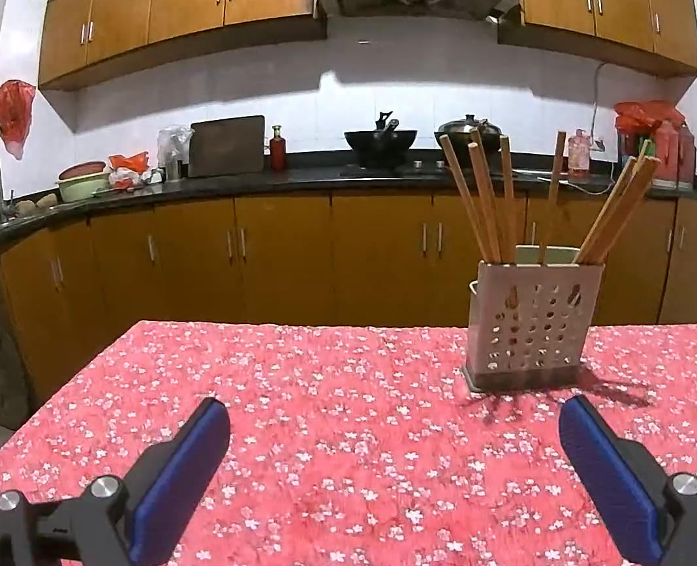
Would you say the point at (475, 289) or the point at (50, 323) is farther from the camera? the point at (50, 323)
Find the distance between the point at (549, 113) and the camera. 1.79 m
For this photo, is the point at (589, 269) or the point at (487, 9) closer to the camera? the point at (589, 269)
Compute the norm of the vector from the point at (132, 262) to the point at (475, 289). 1.62 m
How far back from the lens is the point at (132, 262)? 1.59 m
